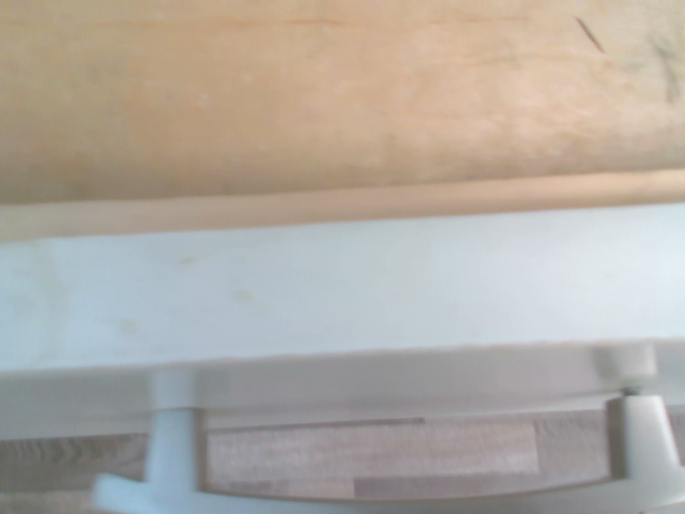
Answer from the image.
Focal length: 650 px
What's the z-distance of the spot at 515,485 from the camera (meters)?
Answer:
About 0.834 meters
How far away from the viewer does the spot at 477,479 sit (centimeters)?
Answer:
About 83.7 centimeters
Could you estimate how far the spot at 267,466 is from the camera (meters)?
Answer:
About 0.845 meters
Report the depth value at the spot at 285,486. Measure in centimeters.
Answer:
About 84.1 centimeters
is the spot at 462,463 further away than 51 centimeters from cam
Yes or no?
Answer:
Yes
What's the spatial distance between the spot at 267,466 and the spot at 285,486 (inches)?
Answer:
About 1.4 inches
